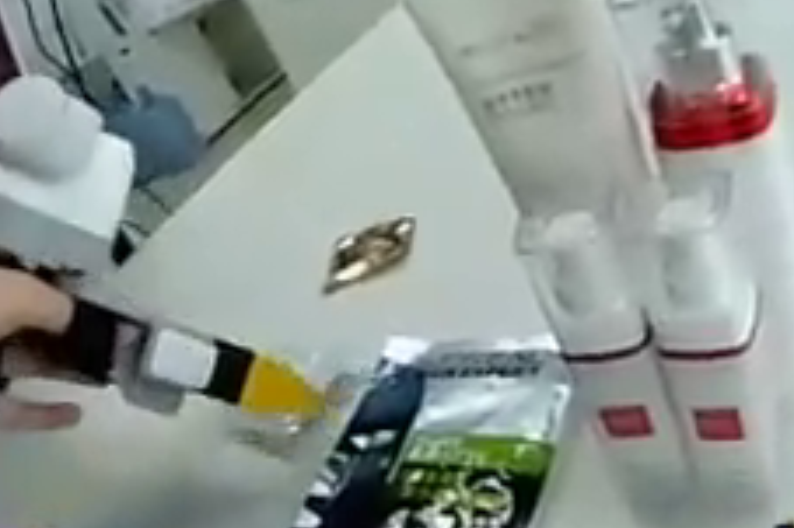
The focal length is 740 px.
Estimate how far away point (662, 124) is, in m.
0.202
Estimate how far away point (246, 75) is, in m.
3.889
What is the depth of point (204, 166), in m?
3.525
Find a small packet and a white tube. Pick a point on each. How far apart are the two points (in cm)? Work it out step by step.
Small packet: at (421, 505), depth: about 28.3 cm
White tube: at (512, 22), depth: about 21.0 cm
Gap across the image: about 17.7 cm
Depth gap = 28.3 - 21.0 = 7.3 cm
Straight-line distance = sqrt(gap across the image^2 + depth gap^2) = sqrt(17.7^2 + 7.3^2) = 19.1 cm
